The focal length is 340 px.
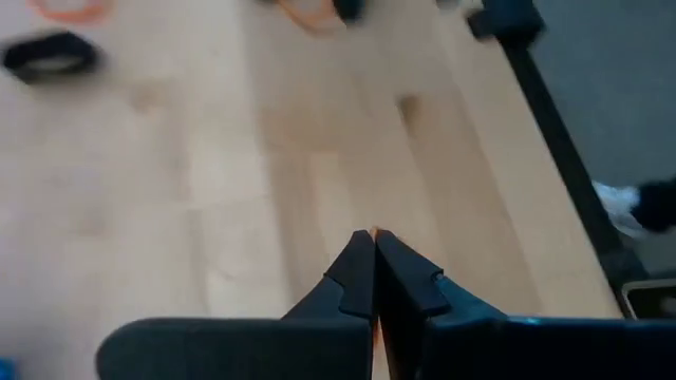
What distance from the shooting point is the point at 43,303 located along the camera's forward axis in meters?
0.181

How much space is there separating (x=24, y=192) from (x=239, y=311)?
0.147m

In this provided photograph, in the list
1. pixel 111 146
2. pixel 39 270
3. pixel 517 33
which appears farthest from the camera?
pixel 517 33

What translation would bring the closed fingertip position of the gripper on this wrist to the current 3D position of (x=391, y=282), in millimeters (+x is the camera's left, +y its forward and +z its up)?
(-2, -31, -1)

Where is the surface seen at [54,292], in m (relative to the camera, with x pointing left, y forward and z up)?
(0.155, 0.183, -0.054)

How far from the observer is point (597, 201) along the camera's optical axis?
21.7 centimetres

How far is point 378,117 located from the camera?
22.9cm

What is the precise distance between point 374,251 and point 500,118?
0.189m

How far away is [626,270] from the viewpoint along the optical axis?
201 mm

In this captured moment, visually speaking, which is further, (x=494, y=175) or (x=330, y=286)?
(x=494, y=175)

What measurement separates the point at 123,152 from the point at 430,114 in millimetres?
199

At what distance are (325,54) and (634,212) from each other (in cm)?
22.7

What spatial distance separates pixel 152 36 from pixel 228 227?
154 mm

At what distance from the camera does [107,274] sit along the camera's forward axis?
0.614ft

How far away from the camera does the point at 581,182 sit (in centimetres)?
22.1

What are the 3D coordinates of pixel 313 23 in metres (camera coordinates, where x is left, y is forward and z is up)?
(0.020, 0.252, 0.125)

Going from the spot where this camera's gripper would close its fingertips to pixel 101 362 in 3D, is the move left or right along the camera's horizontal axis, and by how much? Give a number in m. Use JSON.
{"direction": "left", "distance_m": 0.036}

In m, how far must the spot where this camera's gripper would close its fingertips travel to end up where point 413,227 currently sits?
0.102

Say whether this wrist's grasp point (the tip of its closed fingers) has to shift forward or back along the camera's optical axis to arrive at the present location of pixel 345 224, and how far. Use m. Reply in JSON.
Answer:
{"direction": "forward", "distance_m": 0.094}

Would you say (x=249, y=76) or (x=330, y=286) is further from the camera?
(x=249, y=76)

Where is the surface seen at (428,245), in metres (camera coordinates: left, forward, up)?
(-0.052, 0.203, -0.031)

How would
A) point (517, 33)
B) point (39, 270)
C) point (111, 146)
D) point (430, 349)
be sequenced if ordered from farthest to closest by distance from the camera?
point (517, 33)
point (111, 146)
point (39, 270)
point (430, 349)

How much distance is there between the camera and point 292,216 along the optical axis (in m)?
0.204

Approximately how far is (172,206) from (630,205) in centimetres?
28.4

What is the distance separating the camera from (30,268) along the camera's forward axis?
0.186 meters

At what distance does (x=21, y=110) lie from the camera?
0.216 m

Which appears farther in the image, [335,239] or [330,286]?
[335,239]
